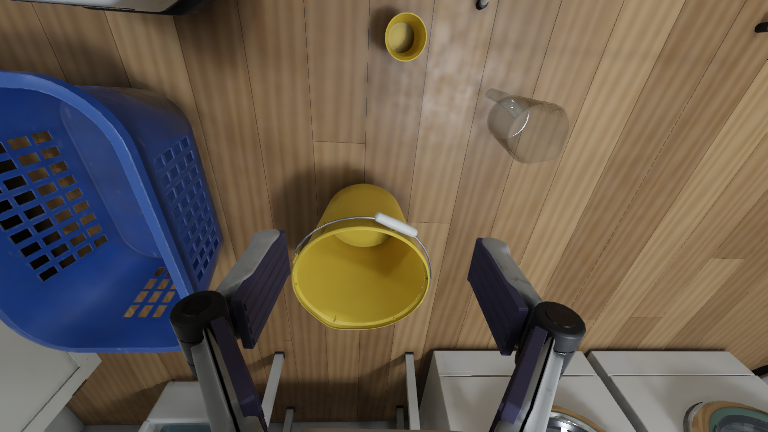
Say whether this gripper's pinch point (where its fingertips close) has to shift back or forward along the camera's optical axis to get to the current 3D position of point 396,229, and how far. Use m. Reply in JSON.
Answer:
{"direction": "forward", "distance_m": 0.407}

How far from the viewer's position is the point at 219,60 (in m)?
0.603

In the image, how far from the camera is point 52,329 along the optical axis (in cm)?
65.0

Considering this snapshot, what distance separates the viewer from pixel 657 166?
0.769m

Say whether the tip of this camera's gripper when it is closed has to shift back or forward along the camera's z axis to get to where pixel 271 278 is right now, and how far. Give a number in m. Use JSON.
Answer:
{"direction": "back", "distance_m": 0.019}

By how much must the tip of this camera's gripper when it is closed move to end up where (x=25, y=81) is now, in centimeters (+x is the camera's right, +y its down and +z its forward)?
(-45.8, -19.3, 23.8)

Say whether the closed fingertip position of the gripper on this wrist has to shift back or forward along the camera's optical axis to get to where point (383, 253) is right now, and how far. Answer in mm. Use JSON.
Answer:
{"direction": "forward", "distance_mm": 689}

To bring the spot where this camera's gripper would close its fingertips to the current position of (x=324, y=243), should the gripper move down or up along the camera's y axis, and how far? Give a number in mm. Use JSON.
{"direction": "down", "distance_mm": 52}

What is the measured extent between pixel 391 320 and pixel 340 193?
330mm

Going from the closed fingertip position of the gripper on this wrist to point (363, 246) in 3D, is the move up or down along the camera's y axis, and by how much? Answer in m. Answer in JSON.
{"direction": "down", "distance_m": 0.070}

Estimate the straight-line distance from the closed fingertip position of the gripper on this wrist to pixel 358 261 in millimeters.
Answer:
693

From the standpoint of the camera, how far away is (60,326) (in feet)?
2.168

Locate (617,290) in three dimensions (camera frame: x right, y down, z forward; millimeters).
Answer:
(812, 259, 1011)

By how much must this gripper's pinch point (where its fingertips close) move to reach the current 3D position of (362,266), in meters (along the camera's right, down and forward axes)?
(-0.058, 0.119, 0.668)

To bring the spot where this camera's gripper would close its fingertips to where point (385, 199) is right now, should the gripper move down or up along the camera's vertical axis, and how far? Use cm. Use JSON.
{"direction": "up", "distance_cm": 6.0}

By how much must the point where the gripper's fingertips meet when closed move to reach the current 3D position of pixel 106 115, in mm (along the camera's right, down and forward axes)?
(-384, -160, 269)

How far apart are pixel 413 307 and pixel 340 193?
32.7cm

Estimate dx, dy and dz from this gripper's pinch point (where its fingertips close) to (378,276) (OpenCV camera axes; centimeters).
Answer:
(-1.3, 14.0, 63.3)

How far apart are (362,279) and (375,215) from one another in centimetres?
29.1

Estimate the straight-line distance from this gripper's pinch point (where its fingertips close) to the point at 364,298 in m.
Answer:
0.616
